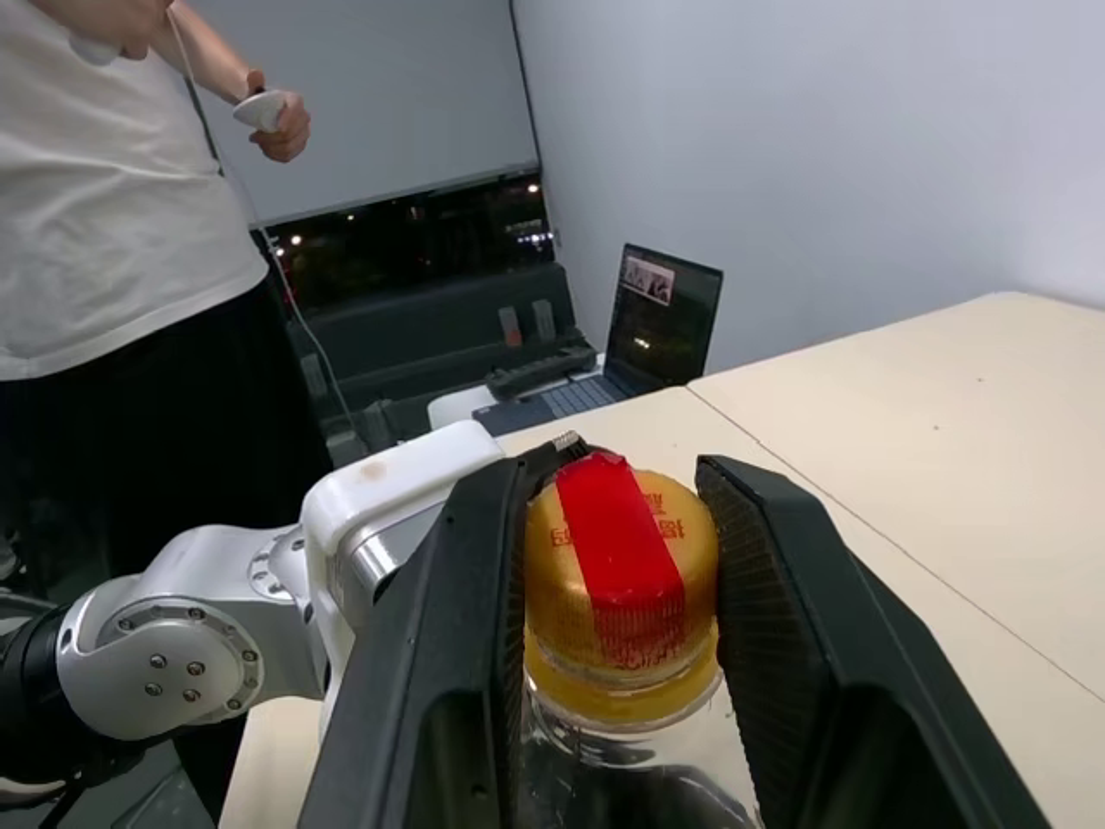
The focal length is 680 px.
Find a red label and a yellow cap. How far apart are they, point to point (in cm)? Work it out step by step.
Red label: at (631, 574), depth: about 8.1 cm
Yellow cap: at (618, 536), depth: about 8.7 cm
Gap in the image plane: about 0.4 cm
Depth gap = 8.7 - 8.1 = 0.6 cm
Distance = sqrt(gap in the image plane^2 + depth gap^2) = sqrt(0.4^2 + 0.6^2) = 0.7 cm
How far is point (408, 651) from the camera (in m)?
0.061
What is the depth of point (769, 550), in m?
0.072
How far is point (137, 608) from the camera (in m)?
0.220
